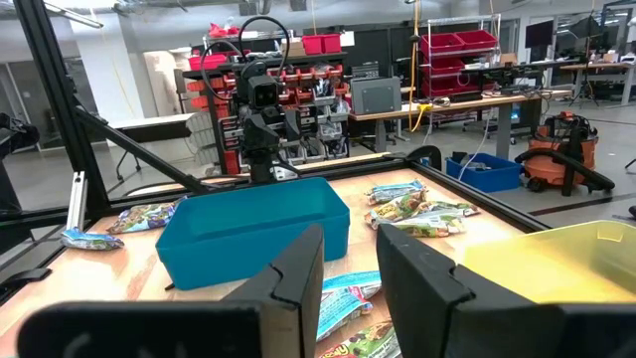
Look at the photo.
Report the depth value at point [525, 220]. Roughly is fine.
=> 462 millimeters
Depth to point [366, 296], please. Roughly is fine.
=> 338 millimeters
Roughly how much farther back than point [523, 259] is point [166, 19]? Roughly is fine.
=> 4095 millimeters
